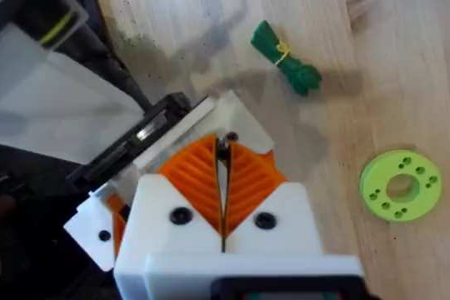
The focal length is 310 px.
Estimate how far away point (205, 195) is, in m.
0.161
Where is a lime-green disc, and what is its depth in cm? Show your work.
Position in the image: (399, 208)
Endpoints: (400, 150), (400, 221)
Size in pixels = 221 - 150 = 71 px
Actual size ~ 9.0 cm
Distance from the camera = focal length * actual size / size in pixels = 310 * 9.0 / 71 = 39.3 cm
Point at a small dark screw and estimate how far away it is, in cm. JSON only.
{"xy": [264, 220], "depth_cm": 14.0}
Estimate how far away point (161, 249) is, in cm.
12.0
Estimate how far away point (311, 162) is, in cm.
40.1
